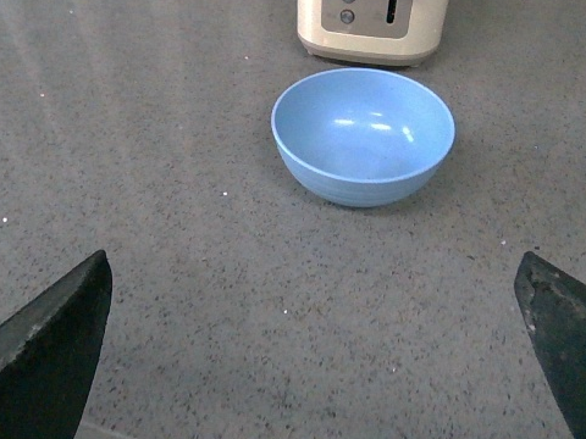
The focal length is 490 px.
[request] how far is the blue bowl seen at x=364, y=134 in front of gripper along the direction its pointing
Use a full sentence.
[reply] Ignoring sideways offset, the blue bowl seen at x=364, y=134 is ahead of the fingertips along the tool axis by 11.8 inches.
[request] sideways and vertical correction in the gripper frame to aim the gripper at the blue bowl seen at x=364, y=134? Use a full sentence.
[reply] To center the blue bowl seen at x=364, y=134 on the tool axis, the gripper moves 3.1 inches right and 4.6 inches down.
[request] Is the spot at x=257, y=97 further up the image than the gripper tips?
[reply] Yes.
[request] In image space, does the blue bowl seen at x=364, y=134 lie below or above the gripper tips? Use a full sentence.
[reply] The blue bowl seen at x=364, y=134 appears above the gripper tips in the image.
